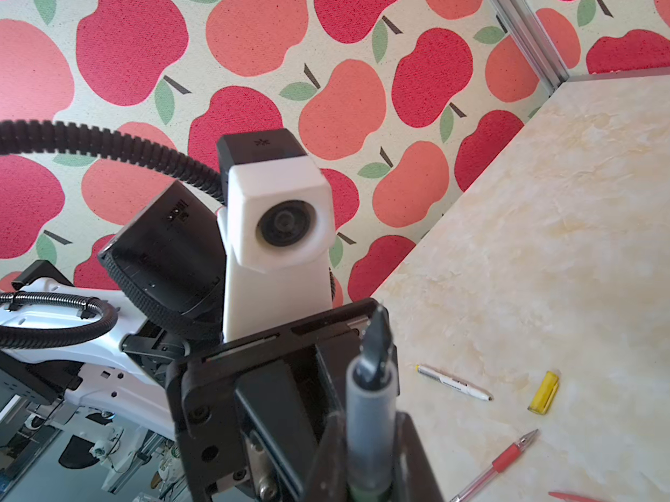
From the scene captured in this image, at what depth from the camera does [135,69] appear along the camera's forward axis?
0.61 m

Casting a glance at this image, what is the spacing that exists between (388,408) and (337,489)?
0.02m

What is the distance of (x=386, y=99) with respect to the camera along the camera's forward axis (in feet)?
2.24

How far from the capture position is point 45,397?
0.38 m

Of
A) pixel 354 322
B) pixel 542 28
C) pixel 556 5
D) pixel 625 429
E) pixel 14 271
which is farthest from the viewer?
pixel 14 271

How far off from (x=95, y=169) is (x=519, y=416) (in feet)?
2.40

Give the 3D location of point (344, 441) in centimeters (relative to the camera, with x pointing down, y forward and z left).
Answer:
(4.1, 8.7, -0.3)

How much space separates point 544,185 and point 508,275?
159 mm

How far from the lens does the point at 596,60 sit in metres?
0.60

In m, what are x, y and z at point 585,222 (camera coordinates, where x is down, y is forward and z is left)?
(-0.035, 0.435, -0.322)

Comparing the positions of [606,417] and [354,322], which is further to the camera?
[606,417]

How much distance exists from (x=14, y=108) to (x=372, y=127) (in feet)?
1.94

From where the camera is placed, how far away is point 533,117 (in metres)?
0.67

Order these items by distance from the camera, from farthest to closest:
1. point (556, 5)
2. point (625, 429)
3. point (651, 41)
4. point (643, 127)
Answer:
1. point (556, 5)
2. point (651, 41)
3. point (643, 127)
4. point (625, 429)

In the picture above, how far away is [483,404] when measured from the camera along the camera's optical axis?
1.329 ft

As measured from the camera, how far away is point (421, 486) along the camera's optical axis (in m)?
0.07

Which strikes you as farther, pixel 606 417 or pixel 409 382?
pixel 409 382

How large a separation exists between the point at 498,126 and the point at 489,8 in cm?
21.2

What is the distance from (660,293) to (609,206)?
13.6cm

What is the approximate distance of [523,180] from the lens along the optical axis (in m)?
0.58

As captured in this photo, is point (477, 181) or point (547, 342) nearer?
point (547, 342)

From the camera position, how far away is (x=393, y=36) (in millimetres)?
648

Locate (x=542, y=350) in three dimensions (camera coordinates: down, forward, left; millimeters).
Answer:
(102, 384, -229)
